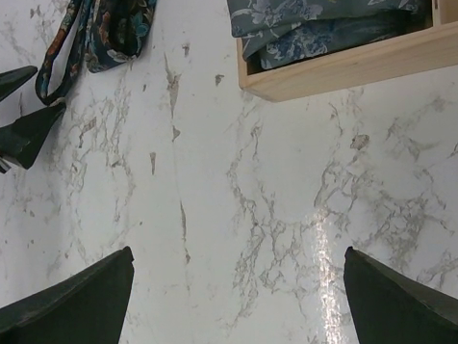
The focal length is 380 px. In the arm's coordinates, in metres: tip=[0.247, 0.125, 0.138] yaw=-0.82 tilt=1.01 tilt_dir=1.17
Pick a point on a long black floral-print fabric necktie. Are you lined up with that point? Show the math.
Long black floral-print fabric necktie: pixel (114, 5)
Spot straight below the gripper: (340, 238)
Gap right in the image ≈ -0.182 m
Gap up in the image ≈ 0.197 m
Image right, in the arm's axes = (cos(yaw), sin(yaw)) = (cos(-0.82), sin(-0.82)) = (0.682, -0.731)
Image up, in the arm's axes = (-sin(yaw), cos(yaw)) = (0.731, 0.682)
Move = gap right × image right + gap up × image up = -0.182 × (0.682, -0.731) + 0.197 × (0.731, 0.682) = (0.020, 0.267) m
New position = tip + move = (0.247, 0.125) + (0.020, 0.267) = (0.267, 0.392) m
Length of the move = √(0.020² + 0.267²) = 0.268 m
Lined up (within 0.02 m)? 0.268 ≥ 0.02, so no
